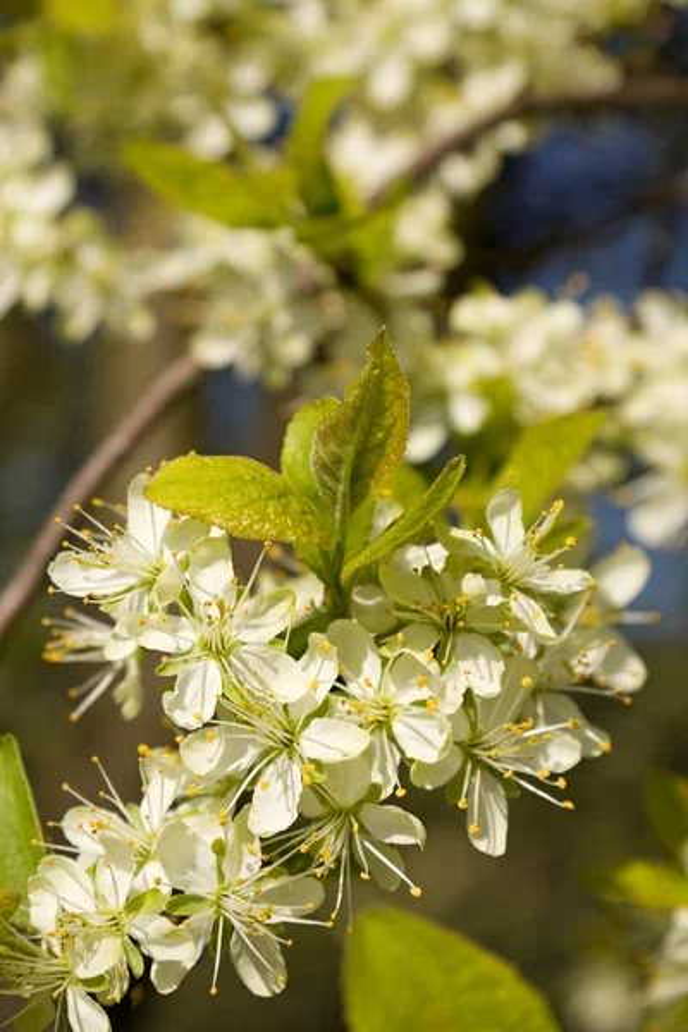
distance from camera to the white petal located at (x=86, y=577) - 19.9cm
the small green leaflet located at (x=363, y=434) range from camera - 18.8cm
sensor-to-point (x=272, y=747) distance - 18.4cm
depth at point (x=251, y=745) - 18.4cm
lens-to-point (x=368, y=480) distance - 19.1cm
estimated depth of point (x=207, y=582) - 18.8cm
